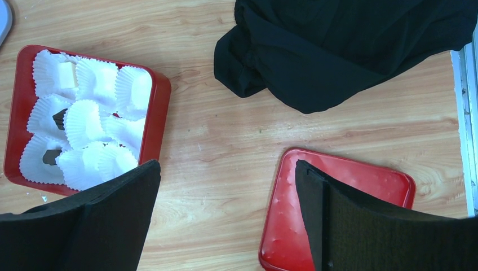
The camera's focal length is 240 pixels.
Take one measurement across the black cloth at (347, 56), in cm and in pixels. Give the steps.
Real size ≈ 27.2 cm
Edge pixels: (214, 56), (428, 56)
Size in pixels = 428 - 214 = 214 px
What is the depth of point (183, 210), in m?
0.364
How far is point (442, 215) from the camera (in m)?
0.338
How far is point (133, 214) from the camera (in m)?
0.110
